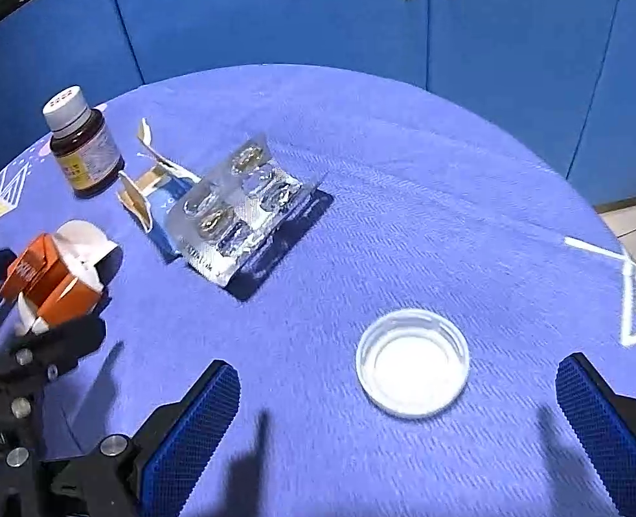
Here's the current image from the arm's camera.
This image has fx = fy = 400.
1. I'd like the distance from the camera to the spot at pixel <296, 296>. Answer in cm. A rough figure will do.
17 centimetres
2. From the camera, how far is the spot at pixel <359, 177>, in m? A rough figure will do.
0.21 metres
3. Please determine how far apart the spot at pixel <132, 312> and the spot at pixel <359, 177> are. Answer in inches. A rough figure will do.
5 inches
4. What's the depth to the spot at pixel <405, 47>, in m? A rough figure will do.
0.46 metres
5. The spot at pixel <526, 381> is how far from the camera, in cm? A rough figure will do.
13 centimetres
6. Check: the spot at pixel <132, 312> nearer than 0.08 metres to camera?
no
